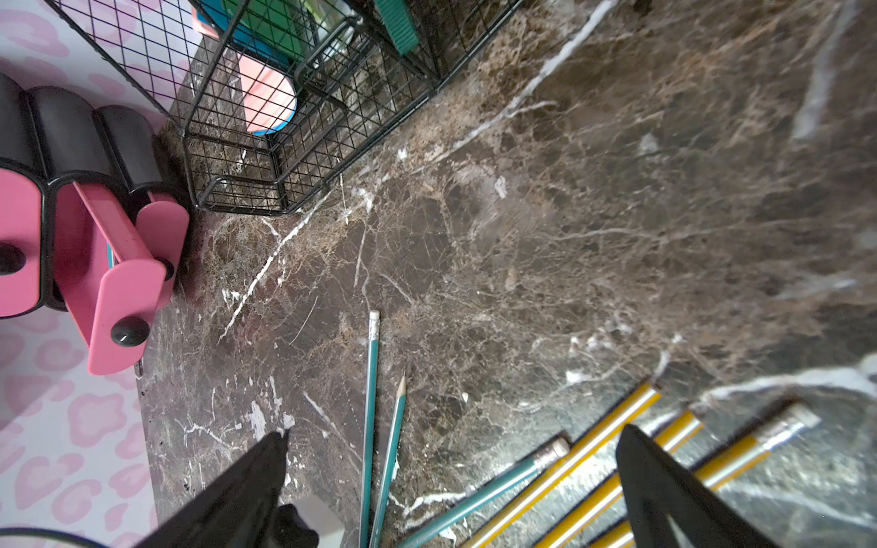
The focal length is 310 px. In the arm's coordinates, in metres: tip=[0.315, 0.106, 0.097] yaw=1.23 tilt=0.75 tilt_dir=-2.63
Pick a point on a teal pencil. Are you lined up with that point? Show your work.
Teal pencil: at (403, 389)
Where the gripper would land if lowered vertically: (537, 376)
Offset right in the image ≈ -0.095 m
Offset up in the image ≈ -0.025 m
Image right, in the arm's axes = (cos(yaw), sin(yaw)) = (cos(1.23), sin(1.23)) = (0.334, 0.942)
Image up, in the arm's axes = (-sin(yaw), cos(yaw)) = (-0.942, 0.334)
Move = offset right × image right + offset up × image up = -0.095 × (0.334, 0.942) + (-0.025) × (-0.942, 0.334) = (-0.008, -0.098) m
Target = tip + move = (0.315, 0.106) + (-0.008, -0.098) = (0.307, 0.008) m
Distance to move = √((-0.008)² + (-0.098)²) = 0.098 m
Lined up (within 0.02 m)? 0.098 ≥ 0.02, so no
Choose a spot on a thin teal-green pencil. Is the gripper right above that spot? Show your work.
Thin teal-green pencil: at (372, 314)
Where the gripper would land if lowered vertically: (537, 376)
Offset right in the image ≈ -0.118 m
Offset up in the image ≈ 0.023 m
Image right, in the arm's axes = (cos(yaw), sin(yaw)) = (cos(1.23), sin(1.23)) = (0.334, 0.942)
Image up, in the arm's axes = (-sin(yaw), cos(yaw)) = (-0.942, 0.334)
Move = offset right × image right + offset up × image up = -0.118 × (0.334, 0.942) + 0.023 × (-0.942, 0.334) = (-0.061, -0.103) m
Target = tip + move = (0.315, 0.106) + (-0.061, -0.103) = (0.254, 0.003) m
Distance to move = √((-0.061)² + (-0.103)²) = 0.120 m
Lined up (within 0.02 m)? 0.120 ≥ 0.02, so no
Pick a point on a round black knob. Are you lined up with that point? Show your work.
Round black knob: at (129, 334)
Where the gripper would land if lowered vertically: (537, 376)
Offset right in the image ≈ -0.407 m
Offset up in the image ≈ -0.011 m (as if seen from straight overhead; perspective puts the point's pixel above the landing spot)
Image right, in the arm's axes = (cos(yaw), sin(yaw)) = (cos(1.23), sin(1.23)) = (0.334, 0.942)
Image up, in the arm's axes = (-sin(yaw), cos(yaw)) = (-0.942, 0.334)
Move = offset right × image right + offset up × image up = -0.407 × (0.334, 0.942) + (-0.011) × (-0.942, 0.334) = (-0.126, -0.387) m
Target = tip + move = (0.315, 0.106) + (-0.126, -0.387) = (0.189, -0.281) m
Distance to move = √((-0.126)² + (-0.387)²) = 0.407 m
Lined up (within 0.02 m)? 0.407 ≥ 0.02, so no
